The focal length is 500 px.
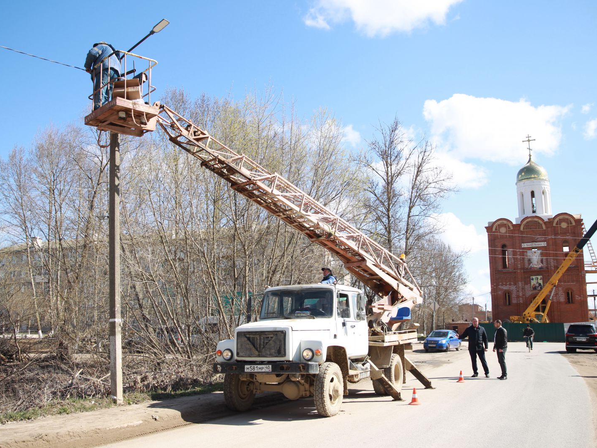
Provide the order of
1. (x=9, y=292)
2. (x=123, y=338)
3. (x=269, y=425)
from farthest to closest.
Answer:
(x=9, y=292) > (x=123, y=338) > (x=269, y=425)

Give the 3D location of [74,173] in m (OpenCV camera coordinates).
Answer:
(-11.20, -2.52, 24.69)

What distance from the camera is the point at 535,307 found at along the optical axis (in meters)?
48.7

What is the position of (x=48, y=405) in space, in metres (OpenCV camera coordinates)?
(-4.69, 3.39, 9.22)

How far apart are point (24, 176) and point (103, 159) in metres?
7.91

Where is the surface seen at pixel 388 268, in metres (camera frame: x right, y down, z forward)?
(2.40, 1.19, 13.30)

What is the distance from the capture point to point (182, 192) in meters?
16.0

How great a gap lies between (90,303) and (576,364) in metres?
20.1

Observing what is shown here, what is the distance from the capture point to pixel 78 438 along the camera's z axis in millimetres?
7247

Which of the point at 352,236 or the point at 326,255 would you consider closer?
the point at 352,236

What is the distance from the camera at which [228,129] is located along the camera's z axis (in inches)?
651

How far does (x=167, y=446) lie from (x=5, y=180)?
2469 cm

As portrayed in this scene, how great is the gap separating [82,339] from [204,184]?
633 cm

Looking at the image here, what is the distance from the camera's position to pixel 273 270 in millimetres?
16567

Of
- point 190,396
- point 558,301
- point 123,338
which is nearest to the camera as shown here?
point 190,396

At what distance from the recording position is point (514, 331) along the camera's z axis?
4522cm

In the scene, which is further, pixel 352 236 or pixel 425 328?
pixel 425 328

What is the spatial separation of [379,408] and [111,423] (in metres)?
5.14

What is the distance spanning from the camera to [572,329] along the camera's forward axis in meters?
30.3

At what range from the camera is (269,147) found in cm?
1685

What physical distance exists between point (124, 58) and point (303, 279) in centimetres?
1049

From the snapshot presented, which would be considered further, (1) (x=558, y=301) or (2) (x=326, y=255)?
(1) (x=558, y=301)

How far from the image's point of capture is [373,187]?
28.3 meters
